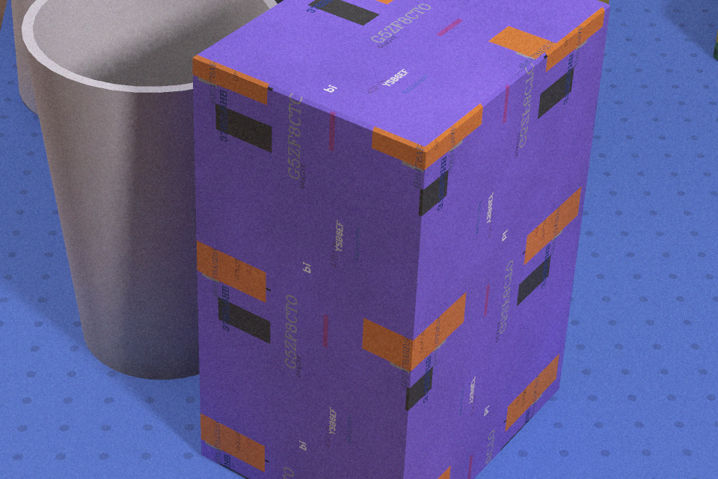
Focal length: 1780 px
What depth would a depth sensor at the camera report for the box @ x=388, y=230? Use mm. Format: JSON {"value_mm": 417}
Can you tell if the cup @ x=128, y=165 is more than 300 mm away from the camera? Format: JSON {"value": true}
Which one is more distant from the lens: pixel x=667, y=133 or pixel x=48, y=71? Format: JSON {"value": "pixel x=667, y=133"}
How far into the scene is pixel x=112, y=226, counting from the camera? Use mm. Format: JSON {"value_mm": 493}
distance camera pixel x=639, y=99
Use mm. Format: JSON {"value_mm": 671}
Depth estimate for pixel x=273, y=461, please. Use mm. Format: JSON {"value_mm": 486}
